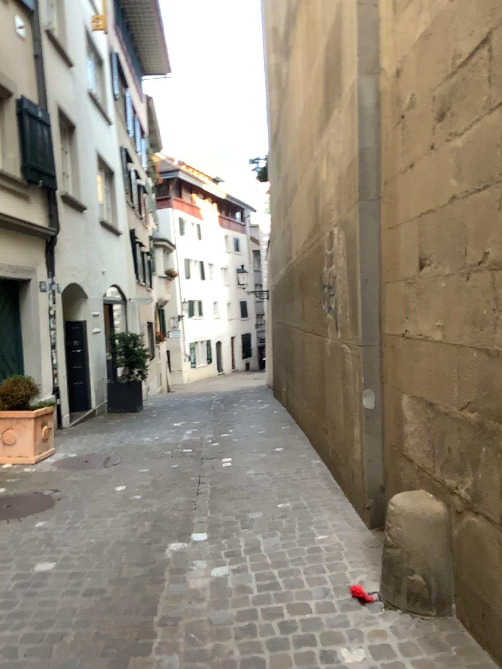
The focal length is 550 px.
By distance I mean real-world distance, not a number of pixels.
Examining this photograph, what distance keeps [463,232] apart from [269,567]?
1.96 metres

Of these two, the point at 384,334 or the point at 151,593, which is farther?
the point at 384,334

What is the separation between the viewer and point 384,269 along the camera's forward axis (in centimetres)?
320

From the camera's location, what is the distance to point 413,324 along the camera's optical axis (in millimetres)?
2801

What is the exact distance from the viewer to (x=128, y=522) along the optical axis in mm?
3738

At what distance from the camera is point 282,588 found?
2705 mm

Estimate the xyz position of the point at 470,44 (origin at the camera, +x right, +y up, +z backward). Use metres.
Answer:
(0.86, 1.10, -2.15)

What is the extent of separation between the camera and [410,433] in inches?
114

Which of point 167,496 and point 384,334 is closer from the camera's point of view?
point 384,334

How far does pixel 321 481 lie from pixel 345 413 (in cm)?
69

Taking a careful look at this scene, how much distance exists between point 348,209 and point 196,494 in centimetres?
248

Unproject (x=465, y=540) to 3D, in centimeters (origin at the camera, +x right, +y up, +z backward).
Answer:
(87, -86, -223)

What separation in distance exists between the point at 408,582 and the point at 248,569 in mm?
870

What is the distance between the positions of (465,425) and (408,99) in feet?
5.44

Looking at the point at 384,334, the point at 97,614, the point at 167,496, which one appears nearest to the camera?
the point at 97,614

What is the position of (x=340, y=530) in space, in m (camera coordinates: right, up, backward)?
(0.55, -1.24, -3.37)

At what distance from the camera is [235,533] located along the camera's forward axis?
137 inches

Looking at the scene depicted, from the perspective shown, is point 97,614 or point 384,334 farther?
point 384,334

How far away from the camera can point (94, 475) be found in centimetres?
498

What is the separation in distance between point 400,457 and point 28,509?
2769 millimetres

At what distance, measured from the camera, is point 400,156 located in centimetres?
292

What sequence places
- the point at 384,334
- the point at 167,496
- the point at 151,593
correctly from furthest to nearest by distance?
the point at 167,496 → the point at 384,334 → the point at 151,593

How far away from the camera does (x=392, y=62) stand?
3.05 meters
